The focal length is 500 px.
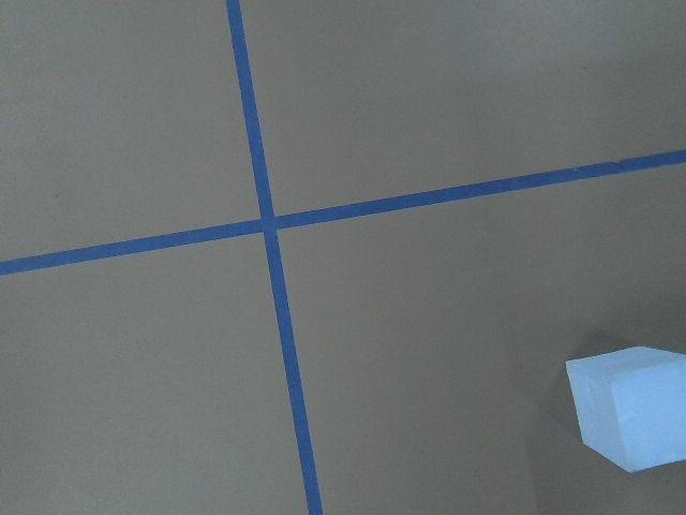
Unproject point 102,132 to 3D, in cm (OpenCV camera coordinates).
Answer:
(-18.3, -9.7, 37.7)

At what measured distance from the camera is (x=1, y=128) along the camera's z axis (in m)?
0.38

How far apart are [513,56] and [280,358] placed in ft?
0.96

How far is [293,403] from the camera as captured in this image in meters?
0.37

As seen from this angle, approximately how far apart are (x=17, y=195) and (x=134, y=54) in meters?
0.14

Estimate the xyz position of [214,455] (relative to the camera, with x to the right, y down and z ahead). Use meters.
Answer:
(-0.094, 0.144, 0.365)

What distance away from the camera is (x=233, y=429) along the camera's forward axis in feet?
1.20

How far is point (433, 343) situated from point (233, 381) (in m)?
0.15

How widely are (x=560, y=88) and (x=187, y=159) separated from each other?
0.29 m

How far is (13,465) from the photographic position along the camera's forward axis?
36.2 cm

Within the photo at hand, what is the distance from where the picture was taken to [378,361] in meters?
0.37

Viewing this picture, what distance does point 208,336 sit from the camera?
0.37 metres

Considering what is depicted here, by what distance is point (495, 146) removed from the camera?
382mm

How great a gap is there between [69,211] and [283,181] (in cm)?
16.2

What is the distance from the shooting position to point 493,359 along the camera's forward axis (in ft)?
1.22

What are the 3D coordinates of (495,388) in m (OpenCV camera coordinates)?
(0.114, 0.096, 0.371)

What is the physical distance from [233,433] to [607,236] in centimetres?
31.8

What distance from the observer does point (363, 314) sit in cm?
37.3
